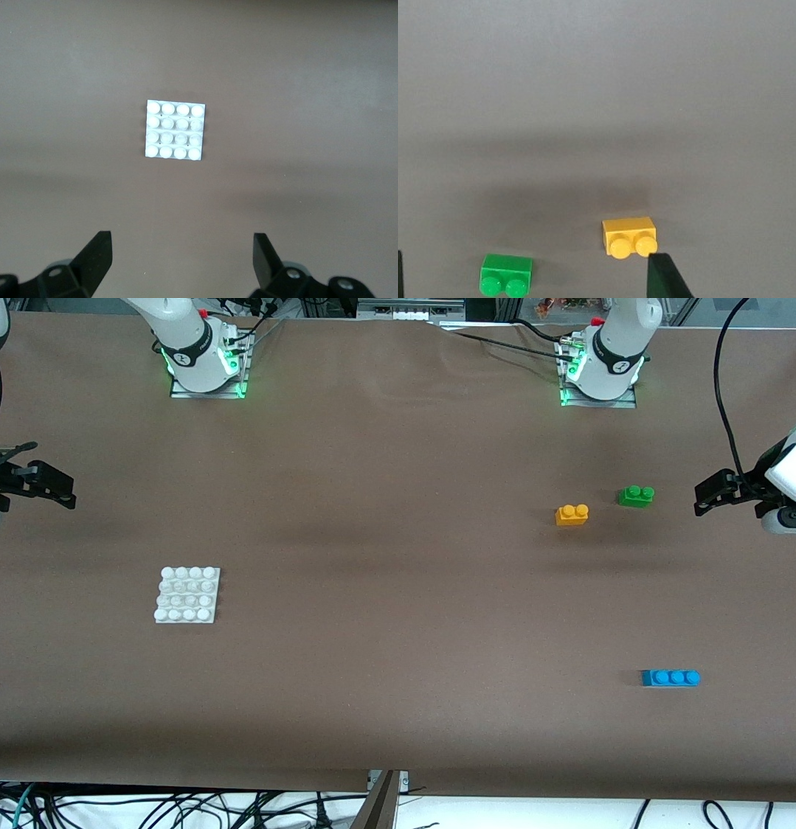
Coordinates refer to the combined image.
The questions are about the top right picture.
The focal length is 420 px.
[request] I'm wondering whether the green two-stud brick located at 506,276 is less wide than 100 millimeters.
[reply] yes
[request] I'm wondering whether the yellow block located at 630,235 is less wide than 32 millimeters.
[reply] no
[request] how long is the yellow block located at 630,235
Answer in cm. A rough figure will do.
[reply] 6
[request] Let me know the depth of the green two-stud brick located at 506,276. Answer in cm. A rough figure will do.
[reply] 51
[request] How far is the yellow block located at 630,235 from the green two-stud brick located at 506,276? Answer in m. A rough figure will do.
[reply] 0.16
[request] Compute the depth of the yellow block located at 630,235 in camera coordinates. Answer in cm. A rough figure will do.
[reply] 51
